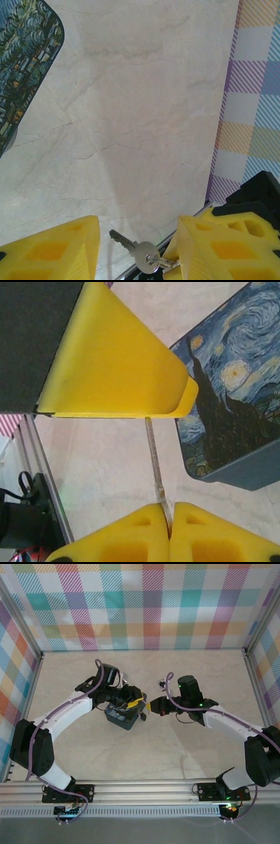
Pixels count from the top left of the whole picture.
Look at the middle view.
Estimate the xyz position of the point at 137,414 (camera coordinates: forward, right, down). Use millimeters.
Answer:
(93, -1, -2)

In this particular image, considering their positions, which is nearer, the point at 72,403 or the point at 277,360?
the point at 72,403

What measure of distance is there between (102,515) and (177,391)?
339mm

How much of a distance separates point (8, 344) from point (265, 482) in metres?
0.22

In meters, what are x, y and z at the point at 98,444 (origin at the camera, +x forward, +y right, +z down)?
(0.469, -0.061, 0.032)

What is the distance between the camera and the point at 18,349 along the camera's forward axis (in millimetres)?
76

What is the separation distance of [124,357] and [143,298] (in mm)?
457

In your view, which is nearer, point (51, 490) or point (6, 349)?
point (6, 349)

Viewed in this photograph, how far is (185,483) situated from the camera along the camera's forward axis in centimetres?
32.1

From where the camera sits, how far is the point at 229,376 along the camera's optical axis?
0.22 metres

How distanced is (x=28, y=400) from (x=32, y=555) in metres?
0.47

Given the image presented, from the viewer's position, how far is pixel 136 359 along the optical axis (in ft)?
0.28

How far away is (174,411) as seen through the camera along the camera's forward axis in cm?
11.3

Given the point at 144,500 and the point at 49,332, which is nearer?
the point at 49,332

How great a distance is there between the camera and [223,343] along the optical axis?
0.23 metres

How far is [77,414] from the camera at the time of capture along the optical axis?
0.276ft

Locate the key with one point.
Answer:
(154, 459)

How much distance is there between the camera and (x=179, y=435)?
0.24 m
